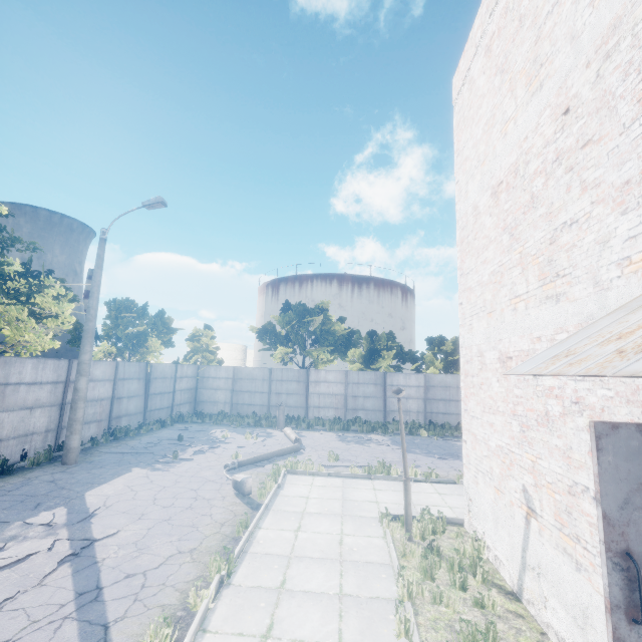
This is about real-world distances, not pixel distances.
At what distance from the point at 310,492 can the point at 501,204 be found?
30.0 feet

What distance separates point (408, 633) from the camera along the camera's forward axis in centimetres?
447

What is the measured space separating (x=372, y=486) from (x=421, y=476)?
7.45 ft

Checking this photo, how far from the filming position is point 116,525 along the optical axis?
735cm

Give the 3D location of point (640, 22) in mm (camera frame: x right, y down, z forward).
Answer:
(3398, -3174, 3414)

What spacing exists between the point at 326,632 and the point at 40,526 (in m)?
6.81

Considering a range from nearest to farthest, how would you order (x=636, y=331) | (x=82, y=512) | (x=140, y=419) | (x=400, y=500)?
(x=636, y=331) → (x=82, y=512) → (x=400, y=500) → (x=140, y=419)

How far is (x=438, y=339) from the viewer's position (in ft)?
91.5

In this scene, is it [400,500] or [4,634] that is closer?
[4,634]

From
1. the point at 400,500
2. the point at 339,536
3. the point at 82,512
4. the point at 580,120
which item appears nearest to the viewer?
the point at 580,120

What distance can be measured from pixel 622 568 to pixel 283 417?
723 inches

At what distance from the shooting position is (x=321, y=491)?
9.90m

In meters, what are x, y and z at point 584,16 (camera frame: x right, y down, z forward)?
(3.48, -4.03, 4.25)

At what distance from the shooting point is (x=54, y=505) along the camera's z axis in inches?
324

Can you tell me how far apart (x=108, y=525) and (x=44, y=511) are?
2.03 metres

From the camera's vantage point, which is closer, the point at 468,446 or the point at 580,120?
the point at 580,120

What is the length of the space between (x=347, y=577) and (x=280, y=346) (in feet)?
72.7

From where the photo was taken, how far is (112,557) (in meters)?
6.13

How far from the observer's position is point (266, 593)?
530 centimetres

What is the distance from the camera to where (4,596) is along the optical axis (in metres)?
4.96

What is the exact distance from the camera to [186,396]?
23.3 metres

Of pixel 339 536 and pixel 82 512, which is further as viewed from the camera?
pixel 82 512

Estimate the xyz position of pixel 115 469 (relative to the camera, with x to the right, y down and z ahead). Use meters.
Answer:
(-7.11, 5.16, 11.12)
